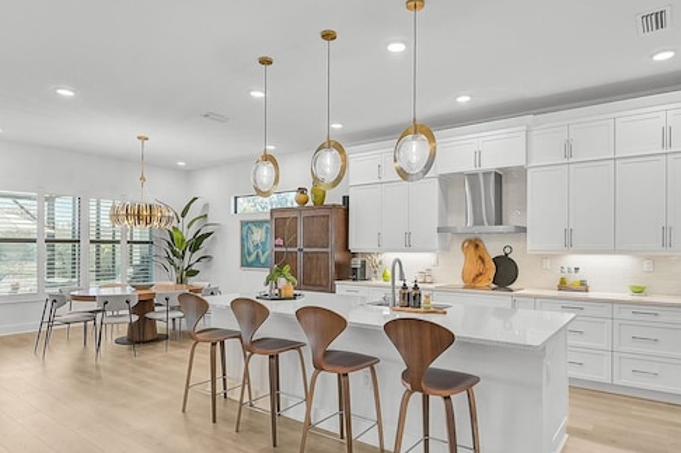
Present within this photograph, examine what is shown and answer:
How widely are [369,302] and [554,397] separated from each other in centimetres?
154

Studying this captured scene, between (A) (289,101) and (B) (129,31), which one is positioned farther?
(A) (289,101)

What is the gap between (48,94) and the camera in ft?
16.1

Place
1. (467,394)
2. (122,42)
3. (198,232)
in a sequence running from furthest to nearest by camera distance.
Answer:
(198,232)
(122,42)
(467,394)

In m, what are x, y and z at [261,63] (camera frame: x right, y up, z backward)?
(-0.66, 1.36, -3.93)

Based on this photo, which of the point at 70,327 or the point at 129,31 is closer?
the point at 129,31

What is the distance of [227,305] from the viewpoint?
3.79 m

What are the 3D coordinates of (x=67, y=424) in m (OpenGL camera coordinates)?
(-2.06, -1.50, -3.48)

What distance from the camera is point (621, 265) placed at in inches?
177

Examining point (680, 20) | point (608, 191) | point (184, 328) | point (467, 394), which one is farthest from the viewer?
point (184, 328)

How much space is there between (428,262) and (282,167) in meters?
3.20

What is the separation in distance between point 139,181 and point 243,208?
1.97m

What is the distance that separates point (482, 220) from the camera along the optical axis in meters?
5.15

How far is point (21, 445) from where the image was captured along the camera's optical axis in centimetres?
312

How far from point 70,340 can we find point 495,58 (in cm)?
658

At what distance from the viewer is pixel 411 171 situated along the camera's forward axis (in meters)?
3.05

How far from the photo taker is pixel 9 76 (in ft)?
14.5

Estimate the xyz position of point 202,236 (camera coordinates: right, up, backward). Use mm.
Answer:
(-2549, -194, -8572)

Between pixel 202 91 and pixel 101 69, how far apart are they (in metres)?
0.90

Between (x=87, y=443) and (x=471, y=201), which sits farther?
(x=471, y=201)

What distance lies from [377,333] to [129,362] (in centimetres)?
366

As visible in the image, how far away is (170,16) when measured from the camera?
3216mm

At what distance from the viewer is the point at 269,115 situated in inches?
217
